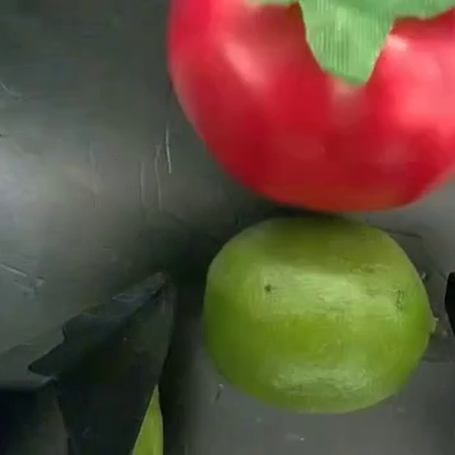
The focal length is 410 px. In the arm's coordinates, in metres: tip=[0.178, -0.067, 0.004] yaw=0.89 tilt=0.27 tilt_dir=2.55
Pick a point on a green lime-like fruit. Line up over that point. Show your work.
Green lime-like fruit: at (319, 316)
Going straight down, the gripper lands at: (322, 297)
Offset right in the picture ≈ -0.002 m
Offset up in the picture ≈ 0.002 m
Picture right, in the arm's axes = (cos(yaw), sin(yaw)) = (cos(0.89), sin(0.89)) = (0.629, 0.777)
Picture up, in the arm's axes = (-sin(yaw), cos(yaw)) = (-0.777, 0.629)
Move = offset right · picture right + offset up · picture up = -0.002 · (0.629, 0.777) + 0.002 · (-0.777, 0.629) = (-0.003, 0.000) m
Target = tip + move = (0.178, -0.067) + (-0.003, 0.000) = (0.175, -0.067) m
Distance to move = √((-0.003)² + 0.000²) = 0.003 m
Lined up to begin with (within 0.02 m)? 0.003 < 0.02, so yes
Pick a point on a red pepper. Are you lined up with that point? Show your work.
Red pepper: at (341, 140)
Going straight down, the gripper lands at: (322, 297)
Offset right in the picture ≈ 0.000 m
Offset up in the picture ≈ 0.036 m
Picture right, in the arm's axes = (cos(yaw), sin(yaw)) = (cos(0.89), sin(0.89)) = (0.629, 0.777)
Picture up, in the arm's axes = (-sin(yaw), cos(yaw)) = (-0.777, 0.629)
Move = offset right · picture right + offset up · picture up = 0.000 · (0.629, 0.777) + 0.036 · (-0.777, 0.629) = (-0.028, 0.023) m
Target = tip + move = (0.178, -0.067) + (-0.028, 0.023) = (0.150, -0.044) m
Distance to move = √((-0.028)² + 0.023²) = 0.036 m
Lined up (within 0.02 m)? 0.036 ≥ 0.02, so no
